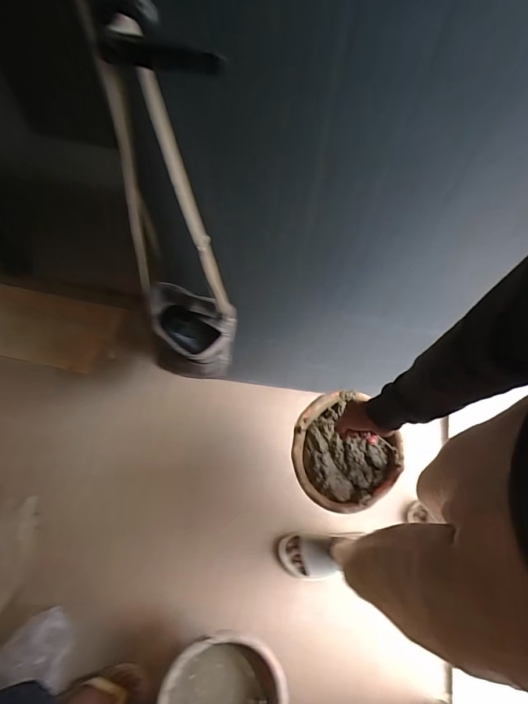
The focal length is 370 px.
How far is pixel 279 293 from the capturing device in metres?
0.935

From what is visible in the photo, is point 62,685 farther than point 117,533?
No

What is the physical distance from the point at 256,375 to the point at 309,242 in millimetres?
469

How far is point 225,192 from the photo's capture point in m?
0.700

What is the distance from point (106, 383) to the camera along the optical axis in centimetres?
124.2

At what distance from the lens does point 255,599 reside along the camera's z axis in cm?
101.7

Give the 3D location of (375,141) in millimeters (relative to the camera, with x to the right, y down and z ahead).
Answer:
(173, -326, 578)

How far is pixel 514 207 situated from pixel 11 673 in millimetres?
1430

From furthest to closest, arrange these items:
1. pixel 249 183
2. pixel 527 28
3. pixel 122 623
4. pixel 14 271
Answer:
pixel 14 271
pixel 122 623
pixel 249 183
pixel 527 28

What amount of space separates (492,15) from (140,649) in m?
1.355

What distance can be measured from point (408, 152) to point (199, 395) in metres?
0.917

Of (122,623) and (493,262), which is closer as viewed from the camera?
(493,262)

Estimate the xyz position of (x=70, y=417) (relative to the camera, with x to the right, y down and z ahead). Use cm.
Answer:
(-61.1, 20.5, 117.6)

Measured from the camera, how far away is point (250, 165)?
632 mm

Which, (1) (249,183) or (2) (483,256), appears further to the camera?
(2) (483,256)

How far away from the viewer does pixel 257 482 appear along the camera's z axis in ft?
3.932

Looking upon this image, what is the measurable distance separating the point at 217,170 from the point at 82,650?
3.677 ft

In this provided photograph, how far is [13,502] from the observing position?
3.486ft

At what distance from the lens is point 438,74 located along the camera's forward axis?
0.470m

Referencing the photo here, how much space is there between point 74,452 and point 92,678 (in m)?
0.557

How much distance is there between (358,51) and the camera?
1.335 ft

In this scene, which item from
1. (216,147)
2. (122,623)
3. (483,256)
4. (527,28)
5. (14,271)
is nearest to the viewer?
(527,28)

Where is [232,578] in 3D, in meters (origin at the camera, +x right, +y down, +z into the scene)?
(-0.088, 0.639, 1.056)
